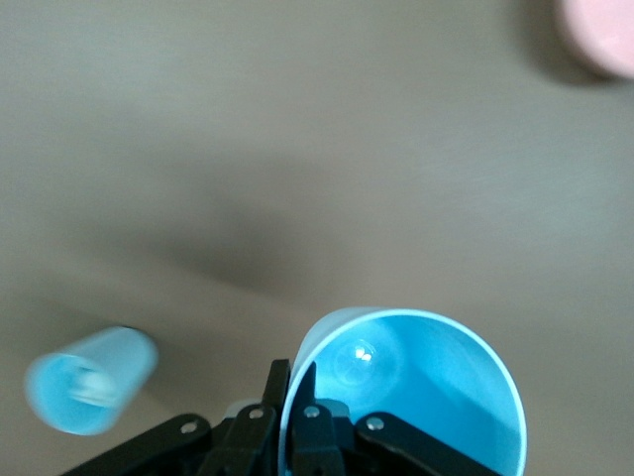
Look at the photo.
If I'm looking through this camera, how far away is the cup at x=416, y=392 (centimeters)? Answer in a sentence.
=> Relative to the camera, the cup at x=416, y=392 sits at a depth of 18.9cm.
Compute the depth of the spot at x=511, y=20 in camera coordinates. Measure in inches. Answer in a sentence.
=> In camera coordinates, the spot at x=511, y=20 has a depth of 12.2in.
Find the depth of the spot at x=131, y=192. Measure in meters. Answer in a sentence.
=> Relative to the camera, the spot at x=131, y=192 sits at a depth of 0.378m.
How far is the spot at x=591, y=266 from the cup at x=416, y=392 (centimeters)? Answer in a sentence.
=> The Euclidean distance from the spot at x=591, y=266 to the cup at x=416, y=392 measures 24.9cm.
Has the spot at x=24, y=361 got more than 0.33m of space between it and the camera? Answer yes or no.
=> yes
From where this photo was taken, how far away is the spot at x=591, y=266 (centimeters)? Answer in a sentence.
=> The camera is separated from the spot at x=591, y=266 by 33.6cm.
